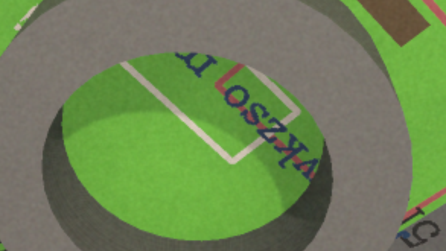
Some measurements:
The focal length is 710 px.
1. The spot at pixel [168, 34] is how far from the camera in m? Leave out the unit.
0.165
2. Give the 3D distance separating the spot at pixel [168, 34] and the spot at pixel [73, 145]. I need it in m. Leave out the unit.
0.061
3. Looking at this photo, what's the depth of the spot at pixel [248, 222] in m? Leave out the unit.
0.222
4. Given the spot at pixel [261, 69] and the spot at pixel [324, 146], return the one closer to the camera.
spot at pixel [261, 69]
